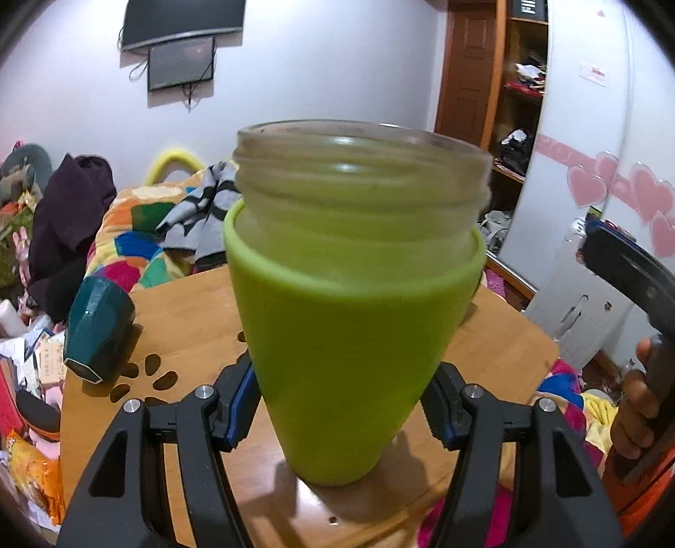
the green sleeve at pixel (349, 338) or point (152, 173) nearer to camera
the green sleeve at pixel (349, 338)
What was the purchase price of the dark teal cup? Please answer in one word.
Unknown.
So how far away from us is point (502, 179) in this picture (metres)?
1.393m
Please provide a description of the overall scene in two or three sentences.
A black gripper is positioned around a light green, tapered container with a clear, jar-like rim rising from its top, above a wooden table. A dark teal cup lies on its side on the table, and colourful fabrics and assorted items surround it. In the background are a pale wall with dark screen-like panels, open shelves holding belongings, and white surfaces decorated with pink hearts.
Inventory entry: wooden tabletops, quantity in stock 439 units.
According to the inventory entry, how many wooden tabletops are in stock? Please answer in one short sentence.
There are 439 units in stock.
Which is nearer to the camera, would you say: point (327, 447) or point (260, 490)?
point (327, 447)
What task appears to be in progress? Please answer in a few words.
Gripping a green container.
